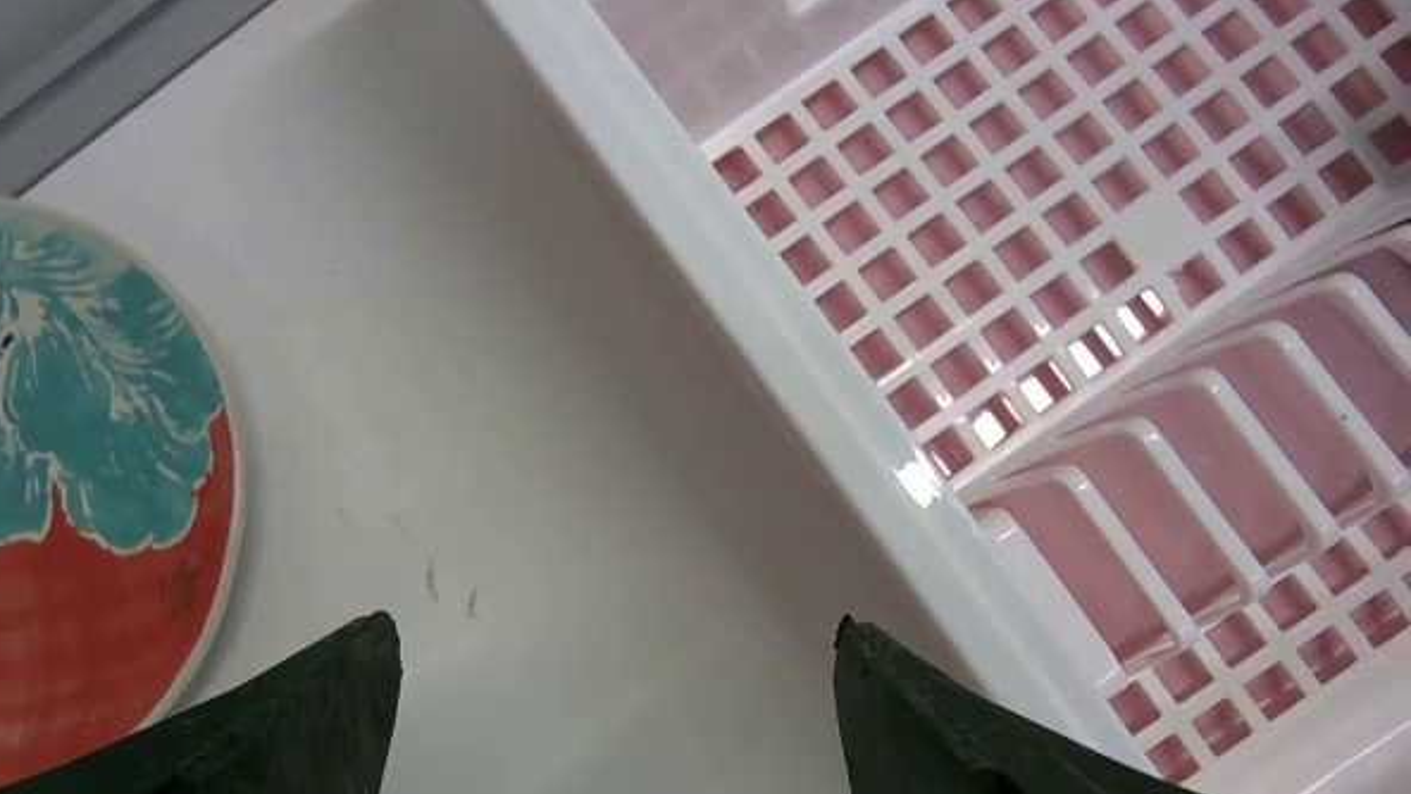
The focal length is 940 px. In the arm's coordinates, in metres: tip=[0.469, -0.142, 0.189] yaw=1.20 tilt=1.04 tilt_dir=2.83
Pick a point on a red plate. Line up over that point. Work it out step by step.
Red plate: pixel (32, 480)
Going straight down, the gripper lands at: (689, 663)
Error right in the picture ~ -0.232 m
Error up in the picture ~ 0.067 m
Picture right, in the arm's axes = (cos(yaw), sin(yaw)) = (cos(1.20), sin(1.20)) = (0.362, 0.932)
Picture up, in the arm's axes = (-sin(yaw), cos(yaw)) = (-0.932, 0.362)
Move = error right * picture right + error up * picture up = -0.232 * (0.362, 0.932) + 0.067 * (-0.932, 0.362) = (-0.146, -0.192) m
Target = tip + move = (0.469, -0.142) + (-0.146, -0.192) = (0.323, -0.334) m
Length of the move = sqrt((-0.146)**2 + (-0.192)**2) = 0.241 m
Lined up before the move (within 0.02 m)? 0.241 >= 0.02, so no
